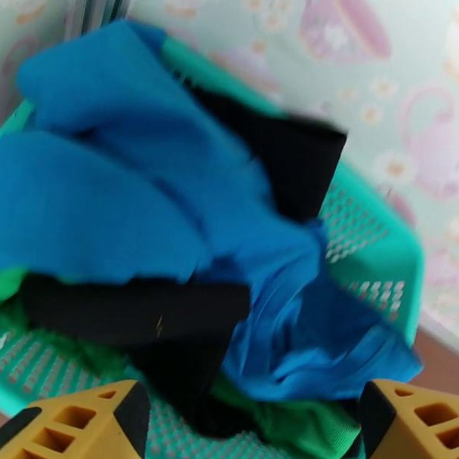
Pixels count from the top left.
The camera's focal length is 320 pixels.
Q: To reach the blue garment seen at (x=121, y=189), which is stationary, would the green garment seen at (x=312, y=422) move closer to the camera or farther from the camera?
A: closer
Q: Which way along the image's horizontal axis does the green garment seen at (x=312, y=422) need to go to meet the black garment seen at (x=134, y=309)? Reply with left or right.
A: left
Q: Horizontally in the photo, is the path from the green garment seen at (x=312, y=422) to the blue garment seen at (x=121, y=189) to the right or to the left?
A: left
